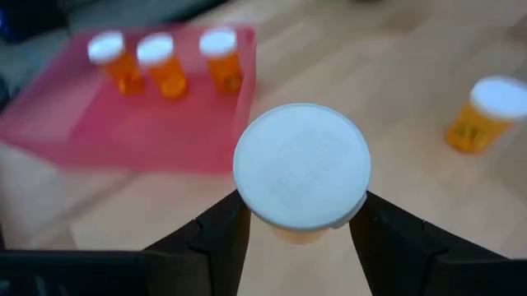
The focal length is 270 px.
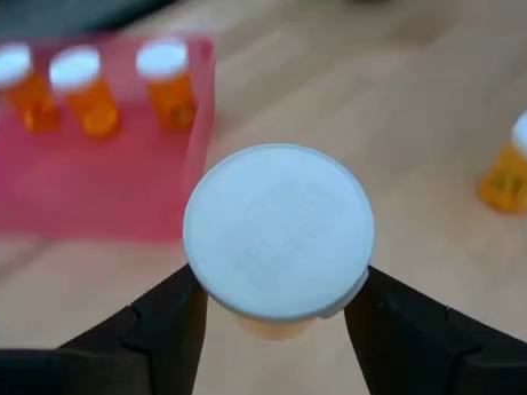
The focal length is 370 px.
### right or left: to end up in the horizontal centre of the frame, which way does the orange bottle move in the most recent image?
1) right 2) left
1

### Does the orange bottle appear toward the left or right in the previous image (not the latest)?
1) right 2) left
2

